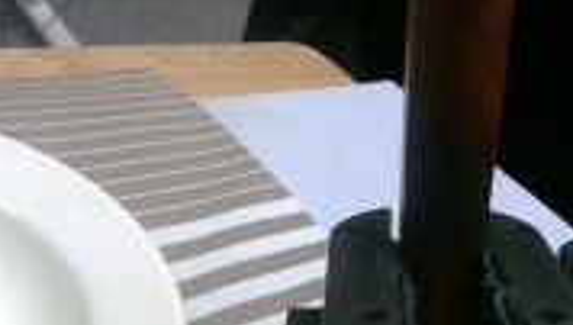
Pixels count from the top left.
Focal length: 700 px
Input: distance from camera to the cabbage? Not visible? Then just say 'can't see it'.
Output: can't see it
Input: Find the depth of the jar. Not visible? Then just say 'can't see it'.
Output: can't see it
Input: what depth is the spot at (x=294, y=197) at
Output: 39.4 centimeters or so.
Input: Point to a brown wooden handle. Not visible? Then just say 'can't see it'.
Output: (x=461, y=56)
